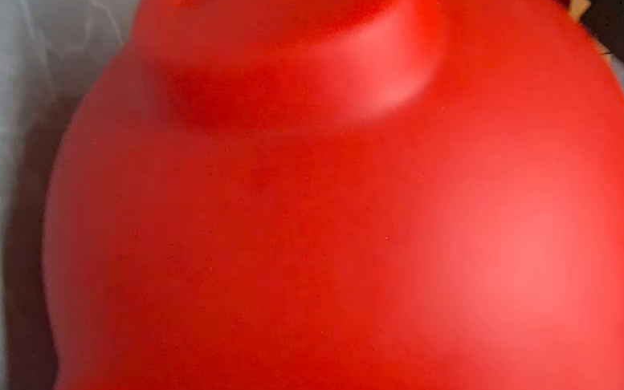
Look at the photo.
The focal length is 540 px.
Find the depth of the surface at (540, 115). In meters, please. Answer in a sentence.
Relative to the camera, the surface at (540, 115) sits at a depth of 0.069 metres.

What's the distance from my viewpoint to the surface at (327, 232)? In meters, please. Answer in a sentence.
The estimated depth of the surface at (327, 232) from the camera is 0.066 metres.

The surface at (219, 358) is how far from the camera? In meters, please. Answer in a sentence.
In camera coordinates, the surface at (219, 358) has a depth of 0.069 metres.

